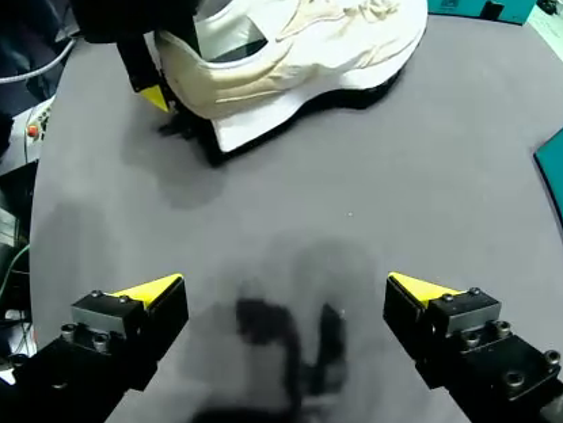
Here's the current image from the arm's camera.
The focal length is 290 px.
(1) is the dark table located at (388, 191) closer than 0.6 meters to the camera
Solution: Yes.
(2) is the white shoe located at (314, 33) closer than 0.4 meters to the camera
Solution: Yes.
(3) is pixel (479, 124) closer than 0.2 meters to the camera
Solution: No.
